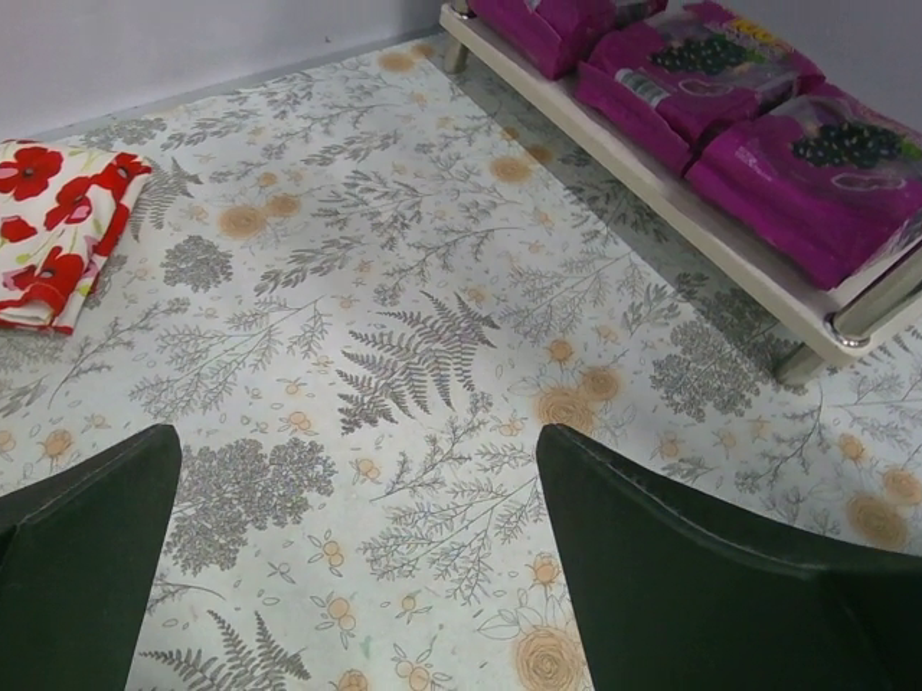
Input: Suppose the left side of the image were blacked out. Would the part of the magenta grape bag at pixel (831, 179) be hidden?
Output: No.
Input: Would you be wrong to say the magenta grape bag at pixel (831, 179) is in neither the centre nor the right of the picture?
Output: Yes.
